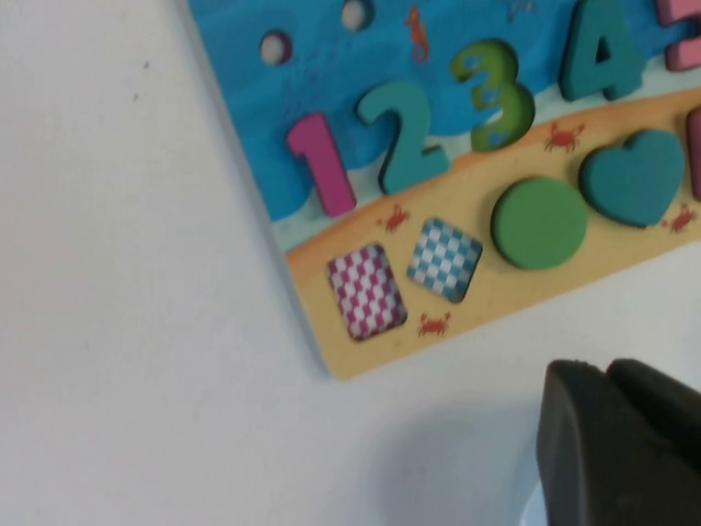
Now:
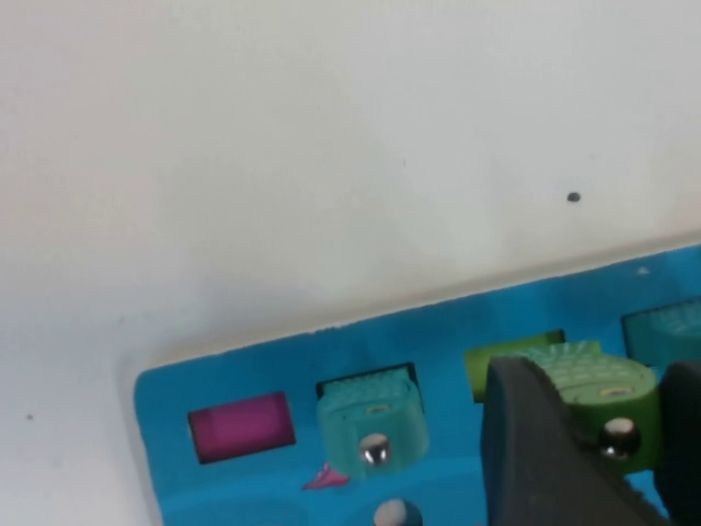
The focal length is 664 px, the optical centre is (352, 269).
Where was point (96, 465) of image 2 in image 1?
[157, 46]
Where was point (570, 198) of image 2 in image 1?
out of view
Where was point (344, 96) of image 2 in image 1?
out of view
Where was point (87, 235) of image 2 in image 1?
out of view
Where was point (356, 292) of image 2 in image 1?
out of view
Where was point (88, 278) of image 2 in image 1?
out of view
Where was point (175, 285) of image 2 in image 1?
out of view
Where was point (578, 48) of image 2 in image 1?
out of view
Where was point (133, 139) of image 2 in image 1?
out of view
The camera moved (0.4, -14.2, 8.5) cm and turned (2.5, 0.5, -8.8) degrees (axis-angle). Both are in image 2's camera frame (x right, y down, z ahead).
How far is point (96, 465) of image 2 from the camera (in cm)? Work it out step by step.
Same point in image 1: (157, 46)
Lens distortion: small
With the camera's turn undone = (157, 46) rotated by (-2.5, -0.5, 8.8) degrees = (187, 50)
Parallax in y = 50 - 465 = -415 px
Pixels from centre = 50 - 269 = -219 px
Depth = (focal length · move down - pixels from centre · move ahead) / parallax = (664 · (-14.2) - (-219) · 8.5) / (-415) = (-9428.8 - (-1861.5)) / (-415) = -7567.3 / (-415) = 18.2 cm
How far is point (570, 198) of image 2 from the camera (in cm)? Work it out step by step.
Same point in image 1: out of view, so can't triangulate
Depth by eye ≈ 16.9 cm
